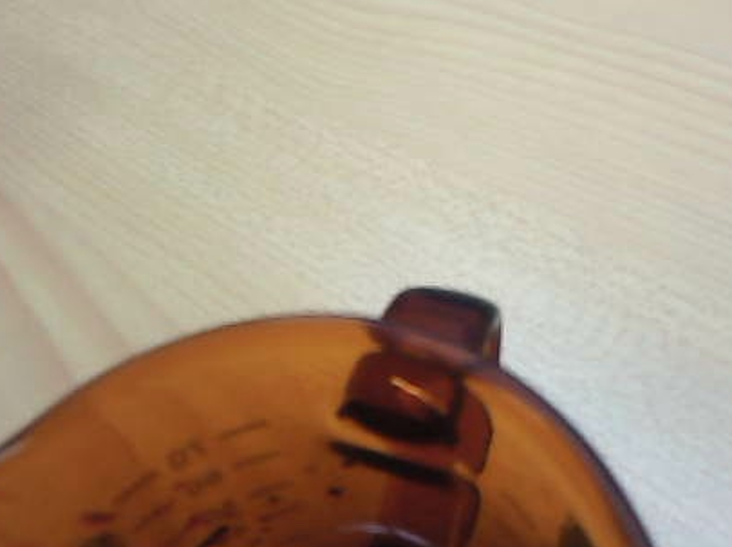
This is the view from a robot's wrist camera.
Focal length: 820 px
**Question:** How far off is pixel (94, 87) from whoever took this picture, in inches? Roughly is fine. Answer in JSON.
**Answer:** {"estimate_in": 9}

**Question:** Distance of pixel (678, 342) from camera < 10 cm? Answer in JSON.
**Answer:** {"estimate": false}

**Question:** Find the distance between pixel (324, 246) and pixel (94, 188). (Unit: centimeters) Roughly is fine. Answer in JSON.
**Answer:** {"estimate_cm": 6}

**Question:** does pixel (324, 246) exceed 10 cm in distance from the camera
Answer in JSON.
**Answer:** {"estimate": true}

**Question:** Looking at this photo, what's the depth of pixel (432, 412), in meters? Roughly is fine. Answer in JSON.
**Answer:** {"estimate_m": 0.08}

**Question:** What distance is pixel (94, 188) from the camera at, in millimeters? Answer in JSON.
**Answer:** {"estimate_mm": 197}

